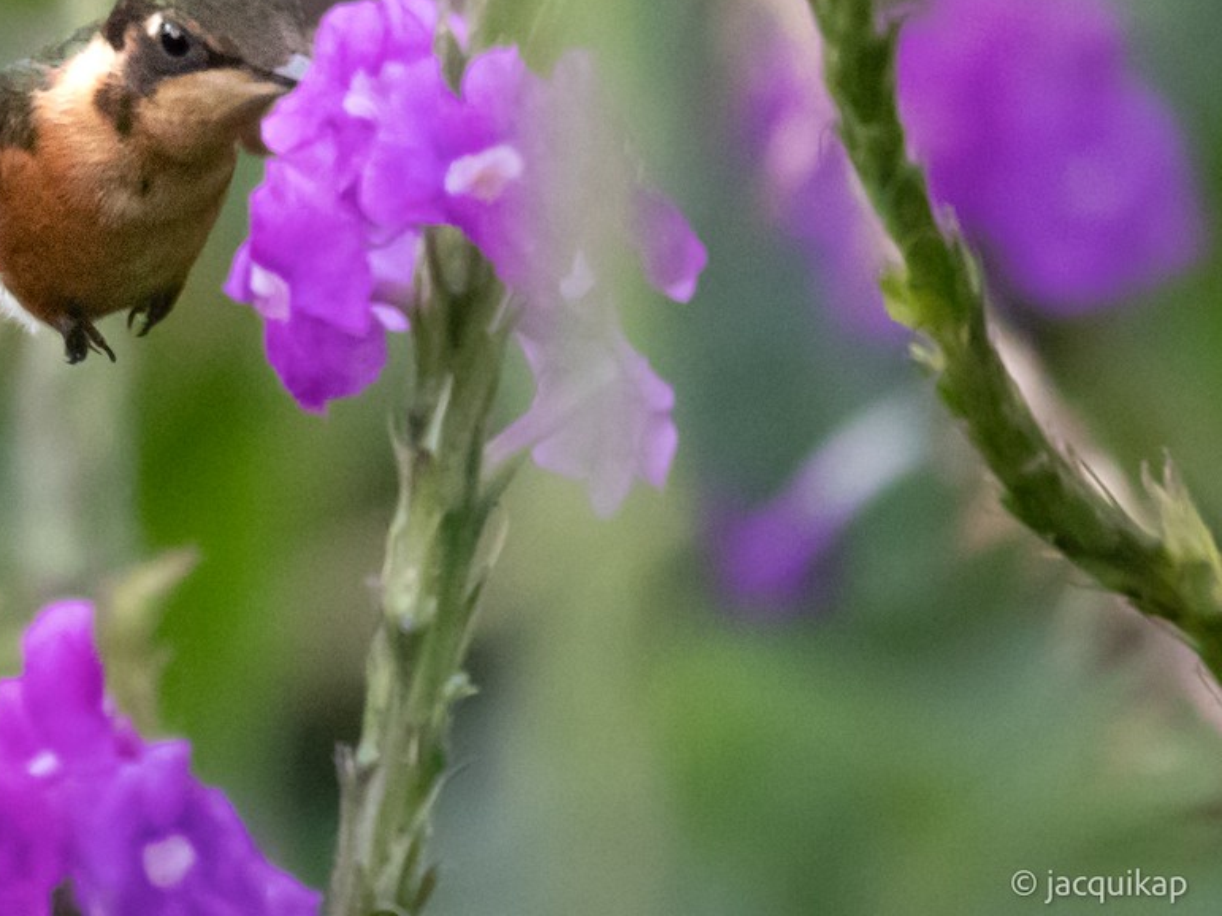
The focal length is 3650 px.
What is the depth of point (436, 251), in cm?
27.7
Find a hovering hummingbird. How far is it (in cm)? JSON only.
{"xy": [45, 146], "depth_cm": 34.4}
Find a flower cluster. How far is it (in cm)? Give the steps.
Pixel: (477, 186)
Endpoints: (298, 87), (671, 422)
Apparent size = √((671 − 298)² + (422 − 87)²) = 501 px
True size ≈ 3.8 cm
Depth = focal length × true size / apparent size = 3650 × 3.8 / 501 = 27.7 cm
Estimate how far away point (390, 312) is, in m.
0.277
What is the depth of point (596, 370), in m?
0.274
